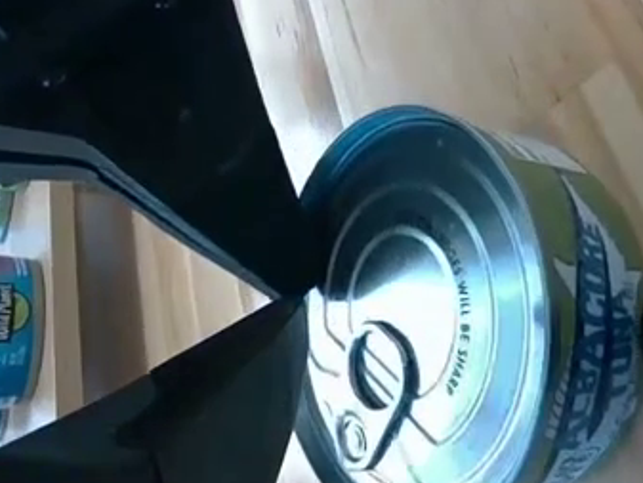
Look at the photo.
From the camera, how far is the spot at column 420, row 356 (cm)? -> 11.5 cm
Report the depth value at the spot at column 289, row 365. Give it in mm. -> 98 mm
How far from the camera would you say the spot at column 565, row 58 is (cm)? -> 12.6 cm
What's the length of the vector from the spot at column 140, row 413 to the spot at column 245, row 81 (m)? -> 0.089 m
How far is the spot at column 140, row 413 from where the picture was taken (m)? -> 0.068 m
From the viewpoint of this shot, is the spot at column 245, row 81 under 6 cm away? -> no
